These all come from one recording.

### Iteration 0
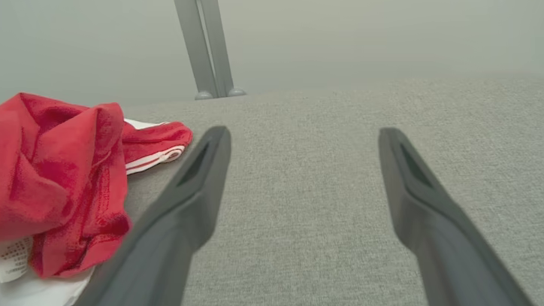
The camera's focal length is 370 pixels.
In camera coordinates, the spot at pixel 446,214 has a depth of 77 mm.

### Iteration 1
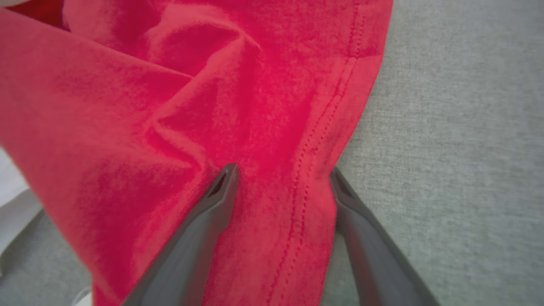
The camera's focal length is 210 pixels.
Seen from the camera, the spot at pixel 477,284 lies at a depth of 64 mm.

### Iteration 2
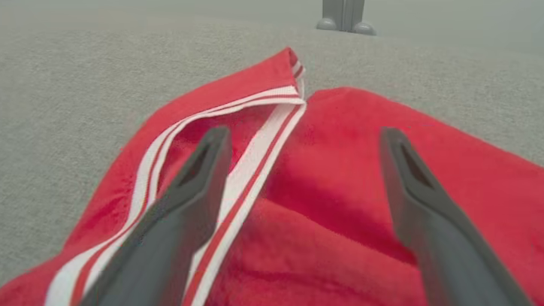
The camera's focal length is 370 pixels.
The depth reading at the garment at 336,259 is 162 mm.
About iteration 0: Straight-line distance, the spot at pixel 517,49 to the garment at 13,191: 817 mm.
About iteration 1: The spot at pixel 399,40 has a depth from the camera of 111 mm.
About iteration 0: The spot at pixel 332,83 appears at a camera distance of 733 mm.
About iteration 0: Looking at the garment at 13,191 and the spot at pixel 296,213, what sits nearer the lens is the garment at 13,191.
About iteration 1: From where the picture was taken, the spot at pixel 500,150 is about 79 mm away.
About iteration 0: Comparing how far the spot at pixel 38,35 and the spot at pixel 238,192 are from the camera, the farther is the spot at pixel 38,35.
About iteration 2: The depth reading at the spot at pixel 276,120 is 216 mm.
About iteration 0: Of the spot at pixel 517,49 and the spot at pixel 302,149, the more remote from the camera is the spot at pixel 517,49.
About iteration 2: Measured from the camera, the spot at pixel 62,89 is 300 mm away.
